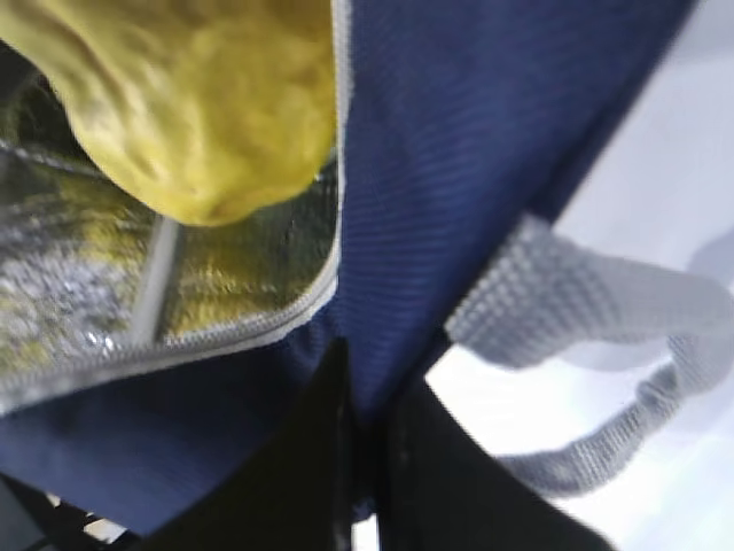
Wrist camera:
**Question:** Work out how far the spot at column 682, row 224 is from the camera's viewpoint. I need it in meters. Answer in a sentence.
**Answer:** The depth of the spot at column 682, row 224 is 0.203 m.

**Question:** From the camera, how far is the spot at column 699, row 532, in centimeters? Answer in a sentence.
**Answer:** Relative to the camera, the spot at column 699, row 532 sits at a depth of 21.3 cm.

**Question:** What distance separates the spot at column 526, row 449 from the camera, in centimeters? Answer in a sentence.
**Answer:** From the viewpoint of this photo, the spot at column 526, row 449 is 24.4 cm away.

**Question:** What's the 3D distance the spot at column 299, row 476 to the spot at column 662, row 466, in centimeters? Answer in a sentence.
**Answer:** The spot at column 299, row 476 and the spot at column 662, row 466 sit about 19.7 cm from each other.

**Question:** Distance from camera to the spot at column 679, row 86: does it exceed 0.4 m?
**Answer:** nope

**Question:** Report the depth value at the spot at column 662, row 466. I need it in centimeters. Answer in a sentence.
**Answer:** Measured from the camera, the spot at column 662, row 466 is 21.7 cm away.

